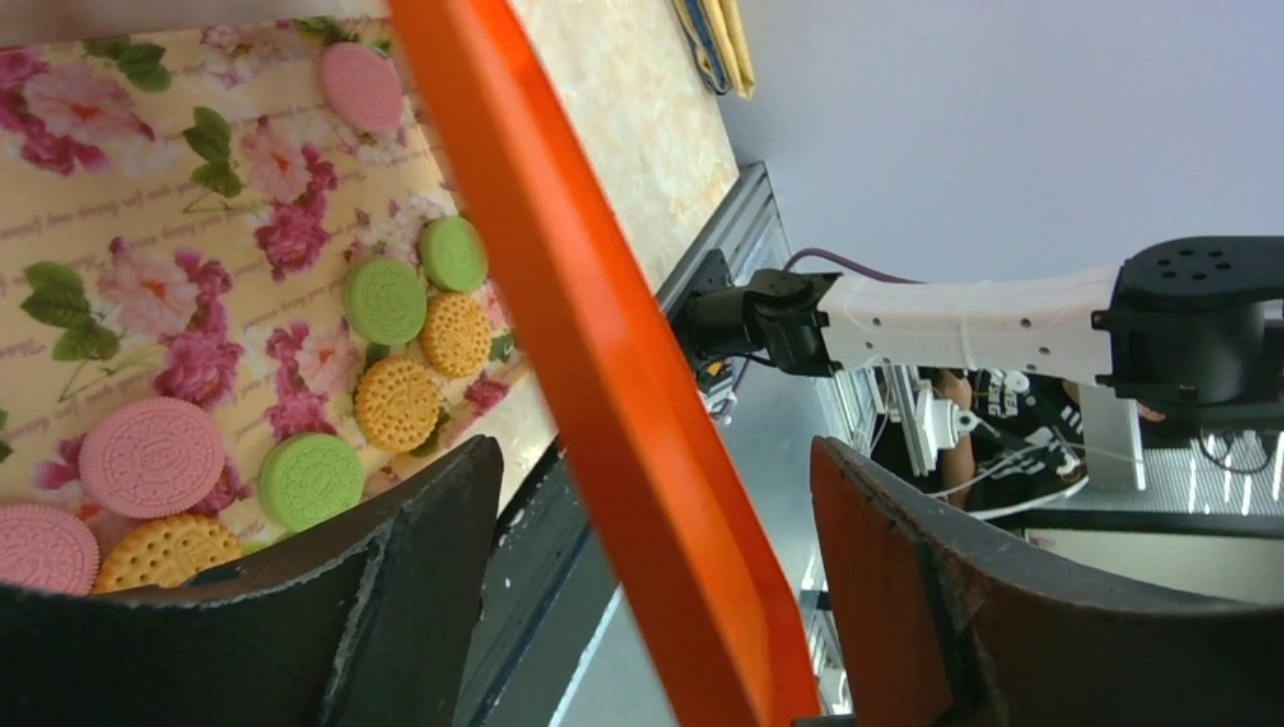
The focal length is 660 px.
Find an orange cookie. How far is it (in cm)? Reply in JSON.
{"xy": [176, 546], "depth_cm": 24.0}
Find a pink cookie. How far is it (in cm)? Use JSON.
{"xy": [153, 455], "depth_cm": 23.8}
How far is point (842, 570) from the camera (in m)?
0.122
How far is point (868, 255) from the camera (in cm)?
86.6
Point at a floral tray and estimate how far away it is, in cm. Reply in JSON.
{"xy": [199, 203], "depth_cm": 26.4}
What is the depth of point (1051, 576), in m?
0.071
